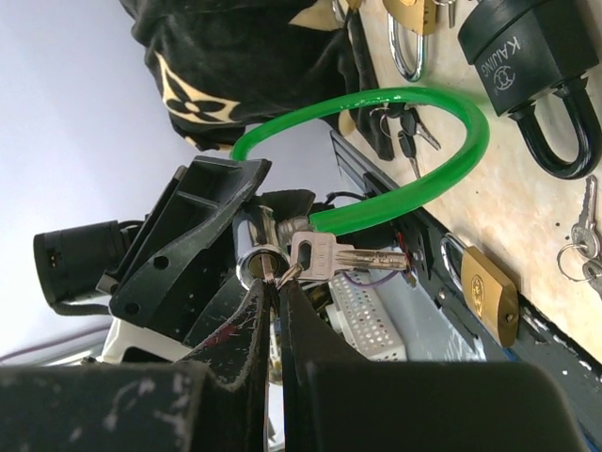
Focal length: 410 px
the surface at <222, 72> or the surface at <163, 336> nearer camera: the surface at <163, 336>
depth offset the surface at <259, 34> relative to the cylinder at <255, 252>: 298mm
distance from camera to the surface at <562, 253>: 229mm
the surface at <499, 338> to the cylinder at <255, 252> straight line: 241mm
viewer distance to the surface at <526, 341>: 301mm
3D dist the surface at <259, 34> to the surface at <216, 201>: 311mm
